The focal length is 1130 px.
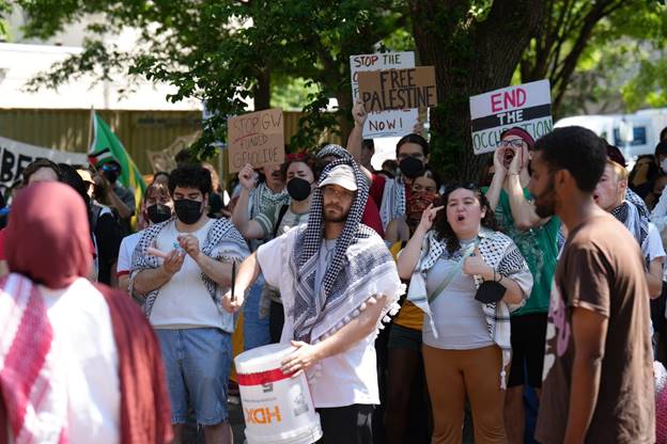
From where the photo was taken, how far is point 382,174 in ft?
28.1

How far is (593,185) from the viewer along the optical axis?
153 inches

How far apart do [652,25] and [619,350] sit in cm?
1544

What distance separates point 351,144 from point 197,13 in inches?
311

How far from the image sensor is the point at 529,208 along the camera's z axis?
6438 mm

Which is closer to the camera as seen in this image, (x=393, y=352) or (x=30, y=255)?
(x=30, y=255)

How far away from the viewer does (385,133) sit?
28.0ft

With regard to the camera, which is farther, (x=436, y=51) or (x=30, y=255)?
(x=436, y=51)

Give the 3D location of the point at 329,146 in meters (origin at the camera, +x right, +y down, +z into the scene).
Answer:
(-0.02, -0.47, 7.03)

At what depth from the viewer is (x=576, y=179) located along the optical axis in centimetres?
387

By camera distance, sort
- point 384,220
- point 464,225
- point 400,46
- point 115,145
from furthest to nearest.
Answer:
point 400,46
point 115,145
point 384,220
point 464,225

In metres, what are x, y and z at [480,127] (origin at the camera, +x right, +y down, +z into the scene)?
(1.07, -0.69, 8.23)

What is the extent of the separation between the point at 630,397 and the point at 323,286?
1.81 meters

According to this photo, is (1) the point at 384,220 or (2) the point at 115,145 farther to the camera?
(2) the point at 115,145

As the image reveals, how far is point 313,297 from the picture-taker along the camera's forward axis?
526 centimetres

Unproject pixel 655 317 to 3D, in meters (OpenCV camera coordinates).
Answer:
(2.07, 0.61, 7.26)

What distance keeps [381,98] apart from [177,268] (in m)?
2.97

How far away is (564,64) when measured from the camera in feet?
60.4

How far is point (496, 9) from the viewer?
31.8 ft

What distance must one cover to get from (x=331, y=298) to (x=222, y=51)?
12.1 ft

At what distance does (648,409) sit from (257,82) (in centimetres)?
578

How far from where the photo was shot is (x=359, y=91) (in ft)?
27.3

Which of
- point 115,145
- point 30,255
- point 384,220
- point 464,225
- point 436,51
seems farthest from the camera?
point 115,145
